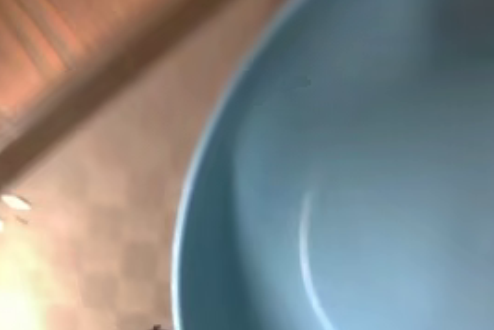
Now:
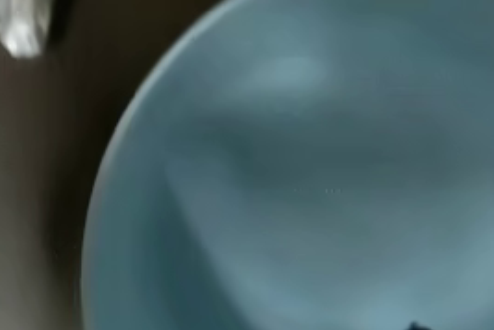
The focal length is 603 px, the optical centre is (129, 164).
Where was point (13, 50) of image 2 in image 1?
out of view
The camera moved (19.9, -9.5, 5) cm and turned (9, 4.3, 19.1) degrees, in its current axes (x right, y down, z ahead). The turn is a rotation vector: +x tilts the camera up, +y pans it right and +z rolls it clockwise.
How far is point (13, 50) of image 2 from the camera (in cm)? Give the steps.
Same point in image 1: out of view, so can't triangulate
Estimated depth ≈ 15.1 cm
